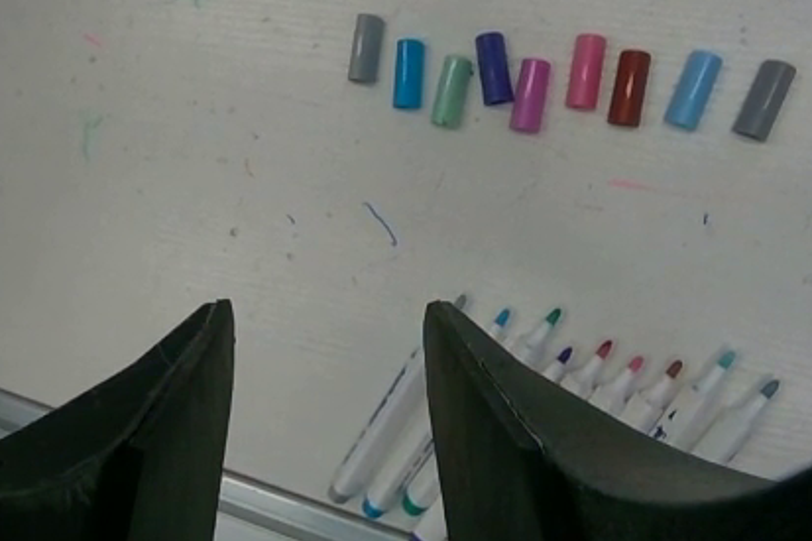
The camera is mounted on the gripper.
**Estimate the left/right move needed to align the gripper with the blue cap at x=700, y=71. Use centimeters.**
14.6 cm right

**Is the white pen at x=726, y=435 left or right of the gripper, and by how much in centimeters?**
15.3 cm right

**How far should I advance the hand so its fingertips are level with the white pen at x=726, y=435 in centimeters?**
3.3 cm

**How much more forward travel do the fingers need to be level with the blue cap at x=700, y=71 in centimeters?**
14.6 cm

